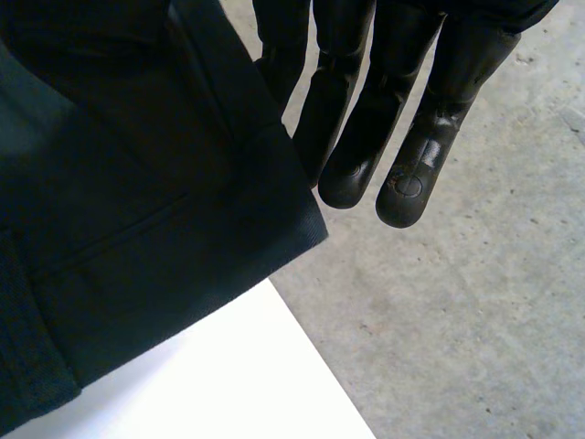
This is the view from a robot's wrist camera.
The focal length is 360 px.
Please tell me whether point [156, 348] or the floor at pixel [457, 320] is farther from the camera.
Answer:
That's the floor at pixel [457, 320].
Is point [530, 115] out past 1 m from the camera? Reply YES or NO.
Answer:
NO
